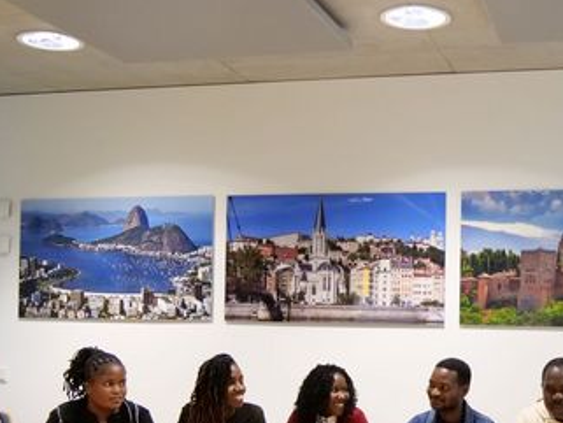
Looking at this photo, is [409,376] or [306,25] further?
[409,376]

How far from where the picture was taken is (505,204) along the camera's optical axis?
186 inches

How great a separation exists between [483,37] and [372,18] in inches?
23.6

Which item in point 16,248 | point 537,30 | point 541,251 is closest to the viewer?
point 537,30

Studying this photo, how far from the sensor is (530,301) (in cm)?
460

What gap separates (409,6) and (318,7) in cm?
40

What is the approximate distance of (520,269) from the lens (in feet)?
15.2

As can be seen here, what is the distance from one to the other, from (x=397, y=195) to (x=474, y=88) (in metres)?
0.74

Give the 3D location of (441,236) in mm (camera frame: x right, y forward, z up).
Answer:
(901, 4850, -136)

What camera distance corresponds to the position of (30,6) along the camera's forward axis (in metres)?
3.80

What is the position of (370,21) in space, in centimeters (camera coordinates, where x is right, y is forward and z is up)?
(42, 411, 88)

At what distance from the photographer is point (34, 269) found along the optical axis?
18.9 ft

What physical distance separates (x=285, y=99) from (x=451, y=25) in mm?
1415

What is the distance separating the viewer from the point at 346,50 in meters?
4.30

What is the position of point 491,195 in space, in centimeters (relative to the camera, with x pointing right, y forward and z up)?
(117, 474, 9)

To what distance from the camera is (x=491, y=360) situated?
4655mm

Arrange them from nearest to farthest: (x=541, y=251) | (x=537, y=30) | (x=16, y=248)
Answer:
(x=537, y=30)
(x=541, y=251)
(x=16, y=248)

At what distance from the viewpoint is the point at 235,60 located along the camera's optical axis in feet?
16.0

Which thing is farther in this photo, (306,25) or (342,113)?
(342,113)

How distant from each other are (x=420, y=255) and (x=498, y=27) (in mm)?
1569

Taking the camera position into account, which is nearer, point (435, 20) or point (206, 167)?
point (435, 20)

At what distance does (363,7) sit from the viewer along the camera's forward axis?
3922 mm

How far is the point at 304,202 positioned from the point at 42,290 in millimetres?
1805
